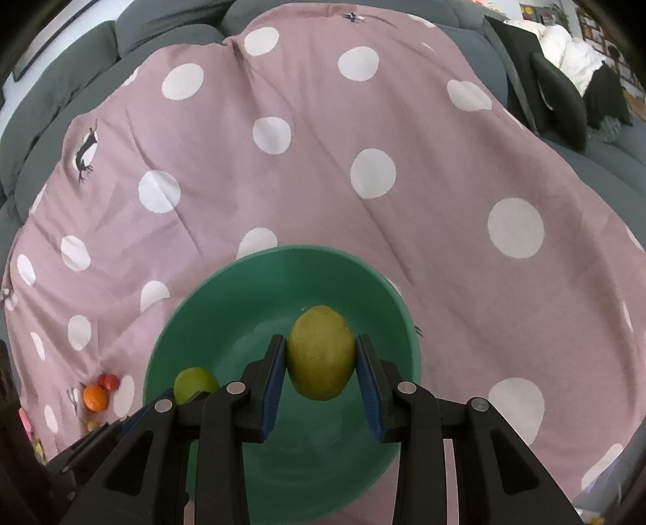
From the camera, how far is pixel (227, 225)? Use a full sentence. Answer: Pixel (227, 225) sits 36.1 cm from the camera.
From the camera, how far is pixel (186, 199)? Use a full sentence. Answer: Pixel (186, 199) sits 31.8 cm from the camera.
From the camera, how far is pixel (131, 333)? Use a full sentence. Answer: Pixel (131, 333) sits 29.5 cm from the camera.
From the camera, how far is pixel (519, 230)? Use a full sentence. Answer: Pixel (519, 230) sits 20.1 cm from the camera.
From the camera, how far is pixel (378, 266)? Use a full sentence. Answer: Pixel (378, 266) sits 28.5 cm from the camera.
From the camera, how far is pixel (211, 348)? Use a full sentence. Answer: Pixel (211, 348) sits 22.1 cm from the camera.
